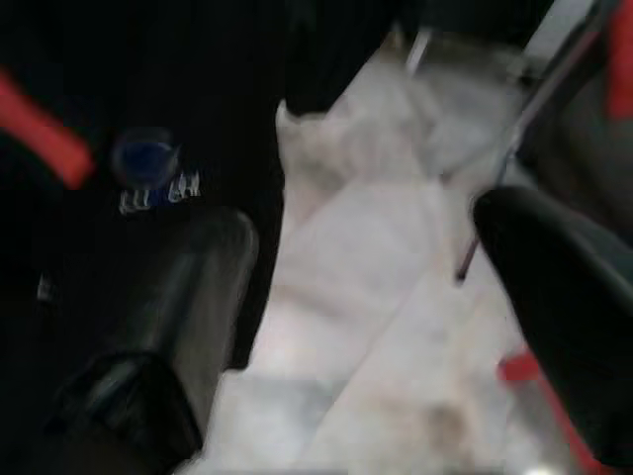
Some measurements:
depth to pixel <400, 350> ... 854 millimetres
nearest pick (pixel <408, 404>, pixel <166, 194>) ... Pixel <166, 194>
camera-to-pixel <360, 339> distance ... 853 millimetres
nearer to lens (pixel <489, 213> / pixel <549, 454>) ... Pixel <489, 213>
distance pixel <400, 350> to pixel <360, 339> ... 88 millimetres
